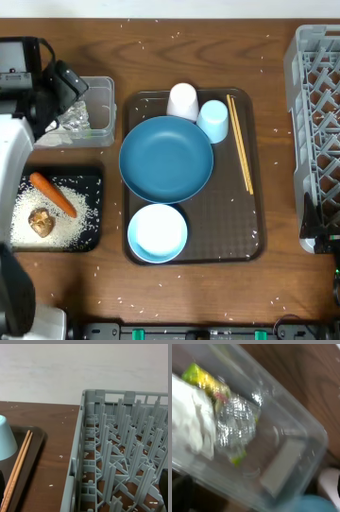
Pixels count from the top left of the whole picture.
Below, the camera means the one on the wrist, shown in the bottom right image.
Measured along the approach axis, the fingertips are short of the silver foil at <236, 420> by 14.7 cm.
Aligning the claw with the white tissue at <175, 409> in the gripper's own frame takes 11.6 cm left and 0.8 cm up.
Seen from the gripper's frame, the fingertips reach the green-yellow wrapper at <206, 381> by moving 8.1 cm left, 3.8 cm up and 14.6 cm forward.
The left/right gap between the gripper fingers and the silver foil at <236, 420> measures 4.4 cm left.
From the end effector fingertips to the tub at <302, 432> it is 13.6 cm.
